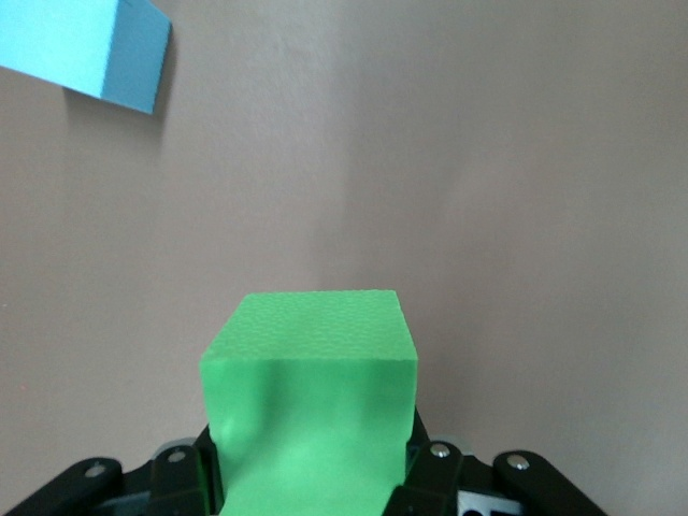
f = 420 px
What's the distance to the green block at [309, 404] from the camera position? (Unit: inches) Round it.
4 inches
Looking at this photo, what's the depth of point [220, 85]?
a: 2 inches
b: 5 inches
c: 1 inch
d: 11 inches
d
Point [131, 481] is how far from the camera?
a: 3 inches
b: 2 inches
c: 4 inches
c
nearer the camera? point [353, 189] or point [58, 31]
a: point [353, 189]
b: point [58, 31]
b
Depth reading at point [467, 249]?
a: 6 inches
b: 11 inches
b
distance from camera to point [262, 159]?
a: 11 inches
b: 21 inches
a
